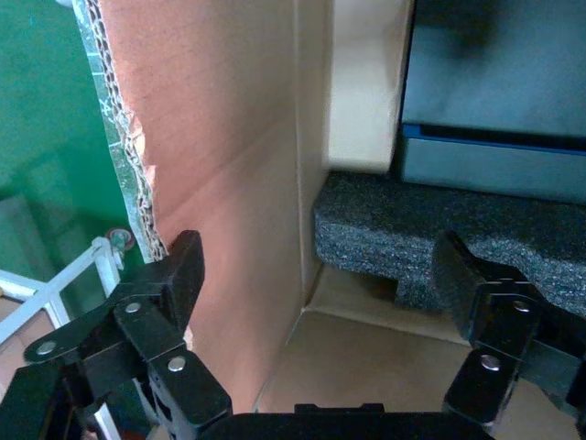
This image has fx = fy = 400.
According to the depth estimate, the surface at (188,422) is 0.074 m from the camera.
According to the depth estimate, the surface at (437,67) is 0.298 m from the camera.
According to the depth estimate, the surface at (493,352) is 0.090 m from the camera.
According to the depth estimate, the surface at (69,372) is 0.091 m from the camera.
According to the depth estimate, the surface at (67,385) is 0.089 m from the camera.
